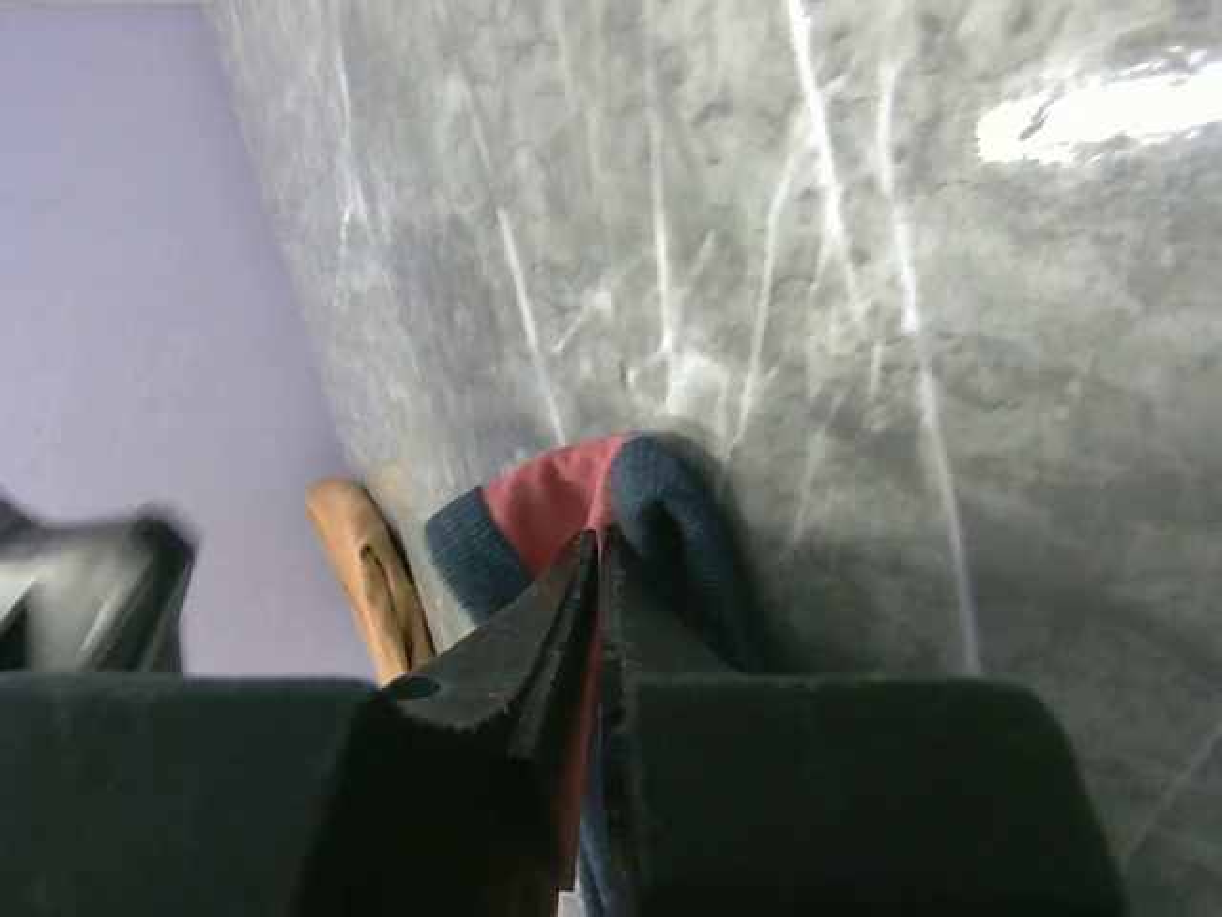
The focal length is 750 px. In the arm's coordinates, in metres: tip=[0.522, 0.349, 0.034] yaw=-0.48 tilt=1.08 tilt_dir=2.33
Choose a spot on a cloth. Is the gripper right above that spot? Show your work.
Cloth: at (499, 535)
Going straight down, the gripper lands at: (643, 532)
Offset right in the image ~ -0.013 m
Offset up in the image ~ 0.000 m
Image right, in the arm's axes = (cos(yaw), sin(yaw)) = (cos(-0.48), sin(-0.48)) = (0.887, -0.462)
Image up, in the arm's axes = (-sin(yaw), cos(yaw)) = (0.462, 0.887)
Move = offset right * image right + offset up * image up = -0.013 * (0.887, -0.462) + 0.000 * (0.462, 0.887) = (-0.012, 0.006) m
New position = tip + move = (0.522, 0.349) + (-0.012, 0.006) = (0.510, 0.355) m
Length of the move = sqrt((-0.012)**2 + 0.006**2) = 0.013 m
Lined up (within 0.02 m)? 0.013 < 0.02, so yes
